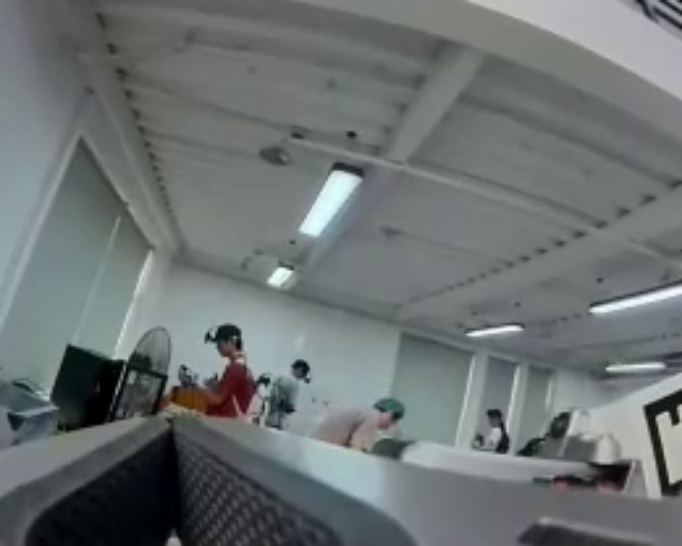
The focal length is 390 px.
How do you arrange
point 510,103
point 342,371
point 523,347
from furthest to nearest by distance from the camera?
point 523,347 > point 342,371 > point 510,103

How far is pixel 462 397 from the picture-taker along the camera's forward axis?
218.39 inches

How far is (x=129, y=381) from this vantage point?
2.778m

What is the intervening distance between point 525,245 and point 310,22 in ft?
9.435

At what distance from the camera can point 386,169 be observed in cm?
266.9

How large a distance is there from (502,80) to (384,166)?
0.904m

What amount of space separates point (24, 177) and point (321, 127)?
6.058ft

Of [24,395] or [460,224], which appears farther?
[460,224]

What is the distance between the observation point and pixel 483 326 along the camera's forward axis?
5.637m

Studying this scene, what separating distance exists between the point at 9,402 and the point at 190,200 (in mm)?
2946

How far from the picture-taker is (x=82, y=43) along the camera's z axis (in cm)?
156.7

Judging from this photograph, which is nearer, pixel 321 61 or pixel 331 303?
pixel 321 61

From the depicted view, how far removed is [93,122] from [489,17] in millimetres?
2373

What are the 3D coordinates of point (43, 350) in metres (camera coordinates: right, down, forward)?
(-2.291, 0.704, 2.519)

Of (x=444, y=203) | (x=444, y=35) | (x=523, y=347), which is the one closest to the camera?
(x=444, y=35)

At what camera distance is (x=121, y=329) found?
4.454 meters

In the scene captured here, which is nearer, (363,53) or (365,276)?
(363,53)

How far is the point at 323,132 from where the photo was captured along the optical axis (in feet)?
8.471

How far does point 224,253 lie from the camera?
216.49 inches

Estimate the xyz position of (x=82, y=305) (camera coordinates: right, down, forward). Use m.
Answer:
(-2.319, 0.361, 3.096)

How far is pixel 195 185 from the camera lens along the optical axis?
3.619 m

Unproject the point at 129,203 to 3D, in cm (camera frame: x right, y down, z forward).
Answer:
(-201.6, -67.9, 342.3)

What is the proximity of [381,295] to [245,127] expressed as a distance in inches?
146.70
